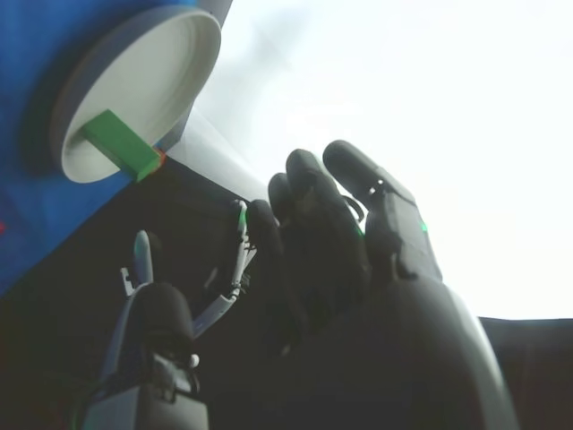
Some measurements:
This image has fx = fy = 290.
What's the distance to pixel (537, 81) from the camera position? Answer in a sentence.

Pixel (537, 81) has a depth from the camera of 33.8 centimeters.

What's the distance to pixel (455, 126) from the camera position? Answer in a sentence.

Pixel (455, 126) has a depth from the camera of 41.4 centimeters.

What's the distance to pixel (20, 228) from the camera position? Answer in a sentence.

Pixel (20, 228) has a depth from the camera of 29.3 centimeters.

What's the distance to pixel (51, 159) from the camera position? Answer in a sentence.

Pixel (51, 159) has a depth from the camera of 25.9 centimeters.

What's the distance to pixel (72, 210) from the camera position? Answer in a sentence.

Pixel (72, 210) has a depth from the camera of 38.1 centimeters.

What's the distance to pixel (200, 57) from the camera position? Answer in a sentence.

Pixel (200, 57) has a depth from the camera of 34.8 centimeters.

